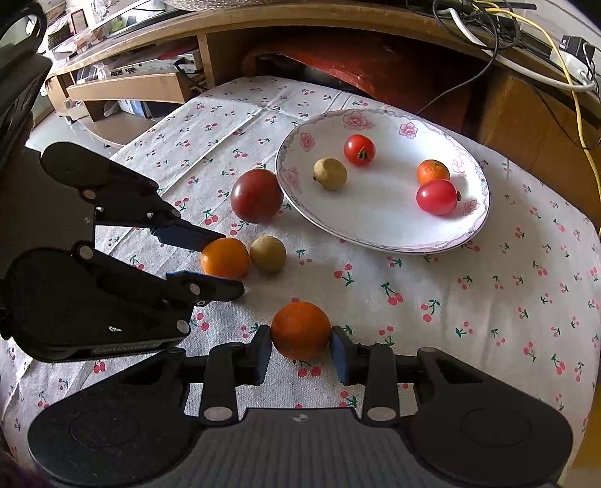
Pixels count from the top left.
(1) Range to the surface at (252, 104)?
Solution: 12.6 inches
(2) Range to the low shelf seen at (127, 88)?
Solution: 15.1 inches
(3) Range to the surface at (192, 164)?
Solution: 10.4 inches
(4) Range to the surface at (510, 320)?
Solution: 6.5 inches
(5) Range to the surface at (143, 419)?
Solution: 1.8 inches
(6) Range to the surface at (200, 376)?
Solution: 3.4 inches
